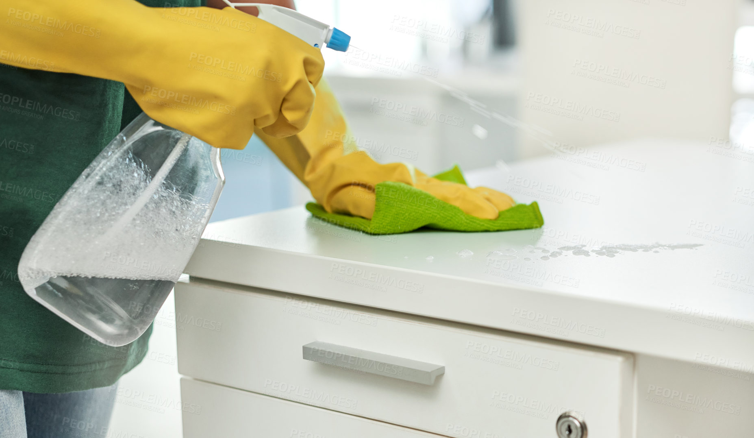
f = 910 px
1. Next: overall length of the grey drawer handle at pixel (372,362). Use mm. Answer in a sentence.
Tip to tip, the grey drawer handle at pixel (372,362) measures about 112mm.
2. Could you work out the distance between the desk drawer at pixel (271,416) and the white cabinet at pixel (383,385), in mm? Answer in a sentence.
The estimated distance from the white cabinet at pixel (383,385) to the desk drawer at pixel (271,416) is 112mm.
